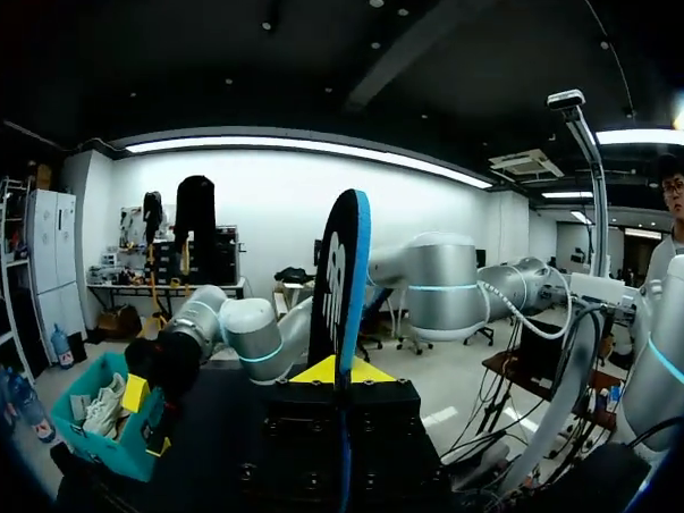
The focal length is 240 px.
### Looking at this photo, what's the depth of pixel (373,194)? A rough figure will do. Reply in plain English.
Looks like 3.5m.

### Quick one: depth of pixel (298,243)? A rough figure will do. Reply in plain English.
It's 3.2m away.

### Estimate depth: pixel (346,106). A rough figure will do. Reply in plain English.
Approximately 2.6m.

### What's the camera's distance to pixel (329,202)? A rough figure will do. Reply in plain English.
3.3m or so.

